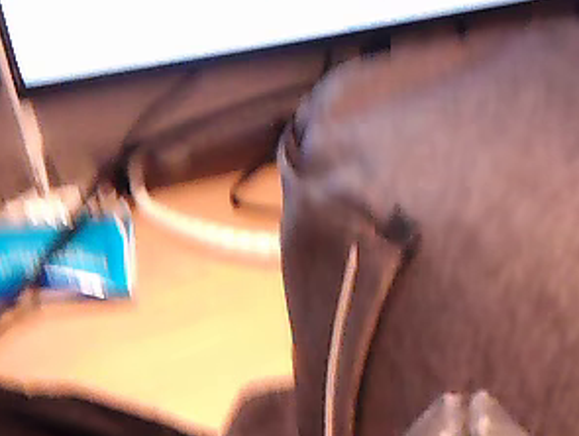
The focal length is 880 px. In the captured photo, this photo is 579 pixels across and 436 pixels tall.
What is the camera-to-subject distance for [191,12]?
564 mm

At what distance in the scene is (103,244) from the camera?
60.0cm

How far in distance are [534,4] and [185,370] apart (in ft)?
1.19

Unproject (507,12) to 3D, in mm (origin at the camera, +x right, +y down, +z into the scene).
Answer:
(158, -150, 634)

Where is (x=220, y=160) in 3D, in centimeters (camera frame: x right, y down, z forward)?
(-5.3, -4.5, 71.3)

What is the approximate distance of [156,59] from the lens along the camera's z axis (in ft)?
1.87

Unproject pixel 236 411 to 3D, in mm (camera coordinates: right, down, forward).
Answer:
(-27, 100, 469)

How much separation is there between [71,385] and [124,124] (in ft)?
0.75

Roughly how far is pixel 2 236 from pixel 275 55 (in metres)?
0.21

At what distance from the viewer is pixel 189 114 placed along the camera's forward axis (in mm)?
683

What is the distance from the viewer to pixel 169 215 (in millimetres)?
646

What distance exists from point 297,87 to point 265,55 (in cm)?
11.8

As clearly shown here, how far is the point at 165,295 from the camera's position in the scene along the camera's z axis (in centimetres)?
58.0

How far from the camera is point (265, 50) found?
59.0 centimetres

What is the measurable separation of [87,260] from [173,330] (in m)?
0.08

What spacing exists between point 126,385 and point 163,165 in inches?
9.04

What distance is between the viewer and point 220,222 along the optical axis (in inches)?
25.38

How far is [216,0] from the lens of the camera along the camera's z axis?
0.56m
